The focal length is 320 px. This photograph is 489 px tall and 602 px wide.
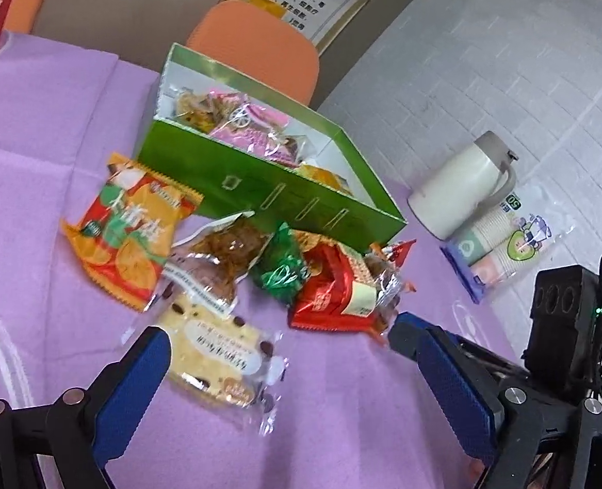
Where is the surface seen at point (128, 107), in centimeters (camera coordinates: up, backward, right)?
(14.3, -27.4, -18.0)

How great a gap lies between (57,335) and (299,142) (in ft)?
1.042

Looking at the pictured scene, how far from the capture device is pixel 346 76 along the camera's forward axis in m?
1.075

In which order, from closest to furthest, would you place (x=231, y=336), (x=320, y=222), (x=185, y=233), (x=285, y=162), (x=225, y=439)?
1. (x=225, y=439)
2. (x=231, y=336)
3. (x=185, y=233)
4. (x=285, y=162)
5. (x=320, y=222)

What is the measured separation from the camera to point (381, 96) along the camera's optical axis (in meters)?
0.934

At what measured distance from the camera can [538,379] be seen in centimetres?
15.5

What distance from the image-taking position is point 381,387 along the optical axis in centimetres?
24.2

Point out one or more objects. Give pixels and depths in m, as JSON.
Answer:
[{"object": "white thermos", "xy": [463, 187], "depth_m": 0.587}, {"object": "chocolate-chip biscuit packet", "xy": [215, 357], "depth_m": 0.158}, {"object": "green box", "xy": [272, 192], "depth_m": 0.247}]

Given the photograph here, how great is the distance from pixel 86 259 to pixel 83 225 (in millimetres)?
20

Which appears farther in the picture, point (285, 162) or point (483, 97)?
point (483, 97)

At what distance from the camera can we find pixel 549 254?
0.514m

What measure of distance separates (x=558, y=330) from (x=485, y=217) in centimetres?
48.1

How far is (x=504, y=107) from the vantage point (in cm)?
61.8

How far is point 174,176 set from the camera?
208 mm

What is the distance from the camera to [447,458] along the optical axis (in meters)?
0.223

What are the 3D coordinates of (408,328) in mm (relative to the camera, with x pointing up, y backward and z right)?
(-47, -166, 60)

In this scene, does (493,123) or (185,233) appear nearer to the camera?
(185,233)

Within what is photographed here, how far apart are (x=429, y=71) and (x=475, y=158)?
41.1cm
